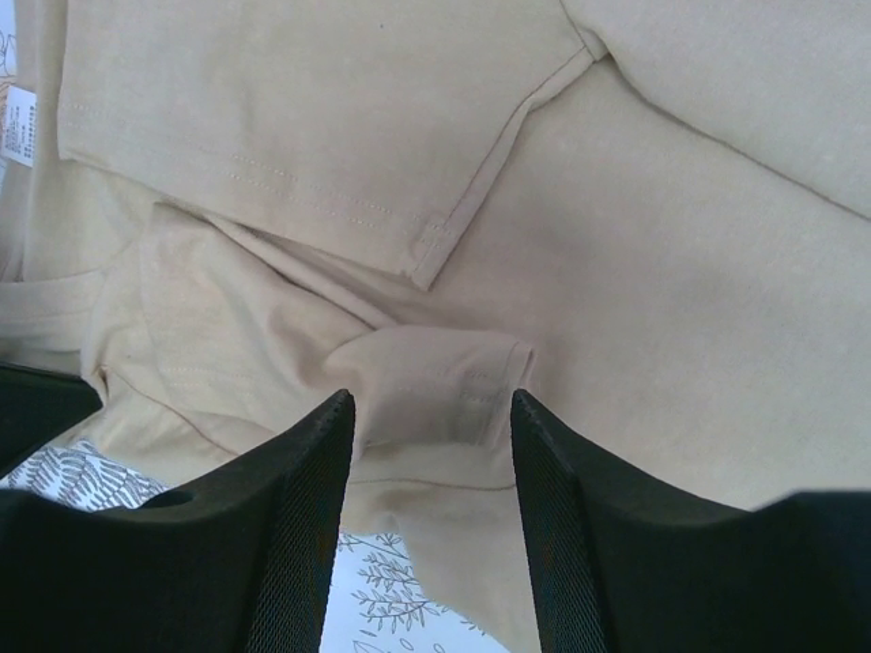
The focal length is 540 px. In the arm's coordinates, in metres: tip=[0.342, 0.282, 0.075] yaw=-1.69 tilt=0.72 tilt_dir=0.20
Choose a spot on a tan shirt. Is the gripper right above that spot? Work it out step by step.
Tan shirt: pixel (681, 272)
Going straight down, the gripper lands at: (463, 365)
Error right in the image ≈ 0.071 m
Error up in the image ≈ 0.034 m
Image right, in the arm's axes = (cos(yaw), sin(yaw)) = (cos(-1.69), sin(-1.69)) = (-0.119, -0.993)
Image up, in the arm's axes = (-sin(yaw), cos(yaw)) = (0.993, -0.119)
Move = error right * image right + error up * image up = 0.071 * (-0.119, -0.993) + 0.034 * (0.993, -0.119) = (0.025, -0.075) m
Target = tip + move = (0.342, 0.282) + (0.025, -0.075) = (0.367, 0.207) m
Length of the move = sqrt(0.025^2 + (-0.075)^2) = 0.079 m
Lined up (within 0.02 m)? 0.079 >= 0.02, so no
